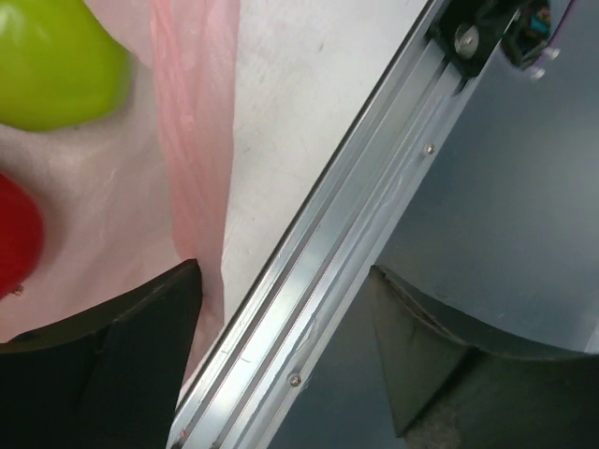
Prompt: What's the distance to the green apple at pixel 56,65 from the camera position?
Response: 0.156 metres

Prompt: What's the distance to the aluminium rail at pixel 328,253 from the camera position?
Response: 0.313 metres

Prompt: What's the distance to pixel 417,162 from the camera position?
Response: 0.342 metres

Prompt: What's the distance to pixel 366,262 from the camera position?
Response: 0.333 metres

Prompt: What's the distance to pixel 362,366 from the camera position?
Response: 0.348 metres

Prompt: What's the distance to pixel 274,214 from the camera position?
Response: 0.286 metres

